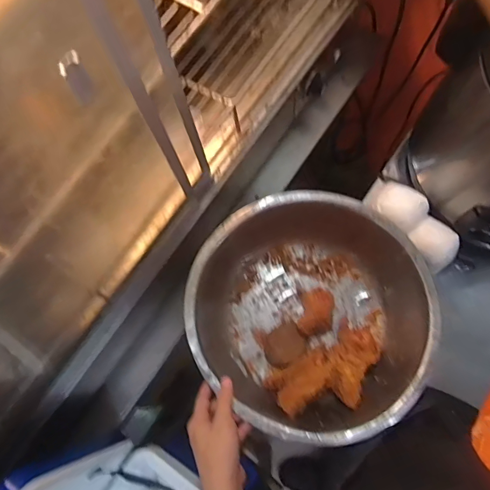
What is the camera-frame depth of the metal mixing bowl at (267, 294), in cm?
65.7
